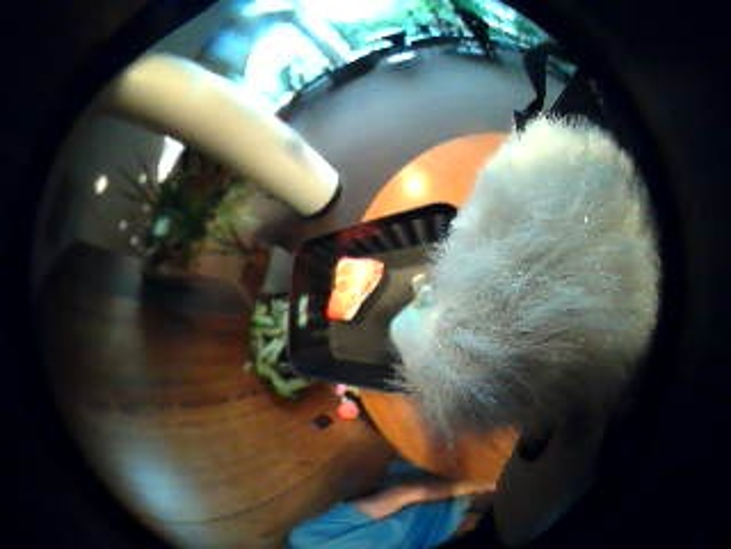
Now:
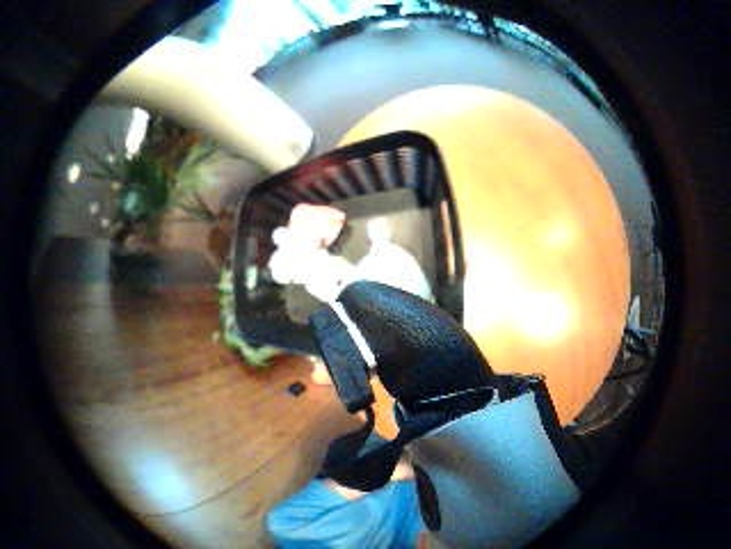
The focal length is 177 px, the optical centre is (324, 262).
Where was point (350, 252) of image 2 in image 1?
[389, 299]
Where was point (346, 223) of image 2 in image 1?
[384, 272]
